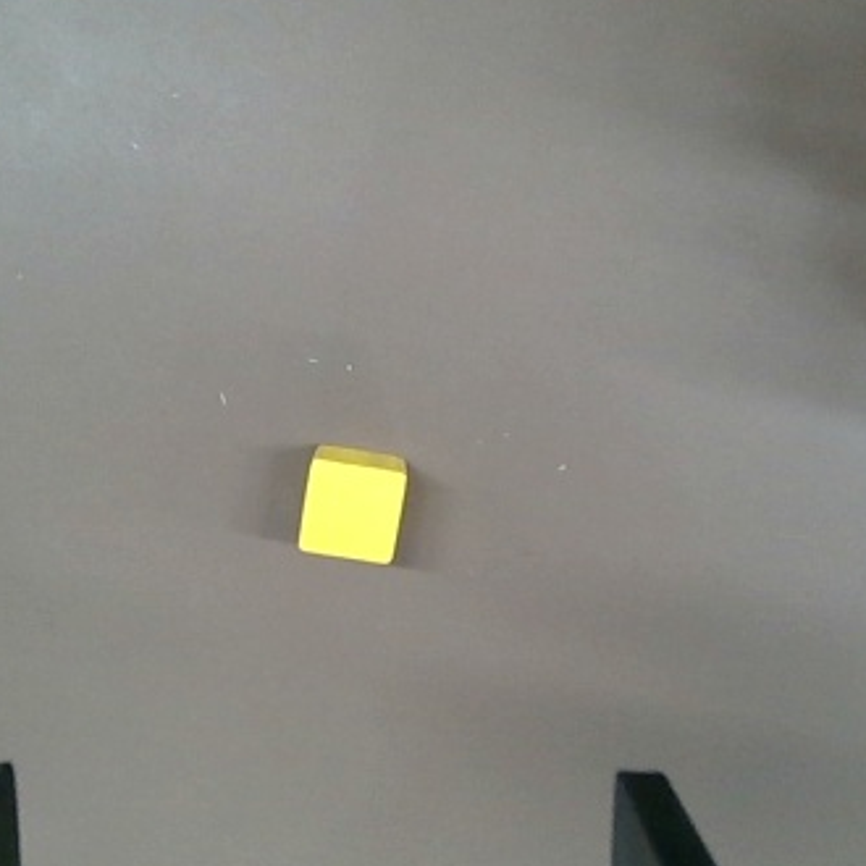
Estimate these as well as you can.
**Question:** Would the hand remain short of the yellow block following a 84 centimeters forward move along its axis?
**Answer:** nope

